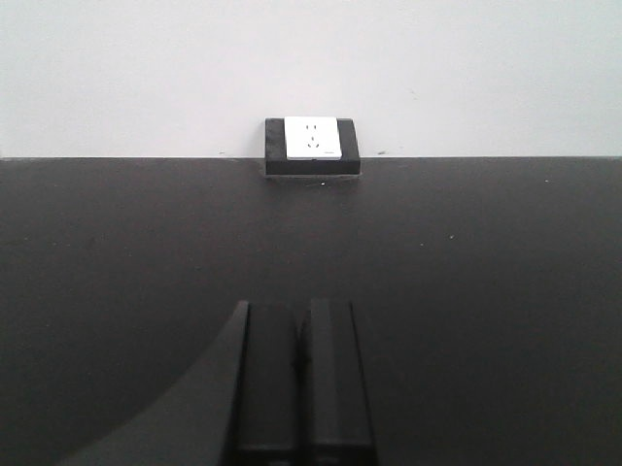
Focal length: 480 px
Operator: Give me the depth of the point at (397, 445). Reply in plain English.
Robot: Estimated at 0.08m.
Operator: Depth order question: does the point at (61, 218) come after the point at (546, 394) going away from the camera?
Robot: yes
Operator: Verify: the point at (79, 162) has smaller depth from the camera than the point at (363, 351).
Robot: no
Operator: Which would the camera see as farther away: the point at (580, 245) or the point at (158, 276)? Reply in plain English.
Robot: Farther: the point at (580, 245)
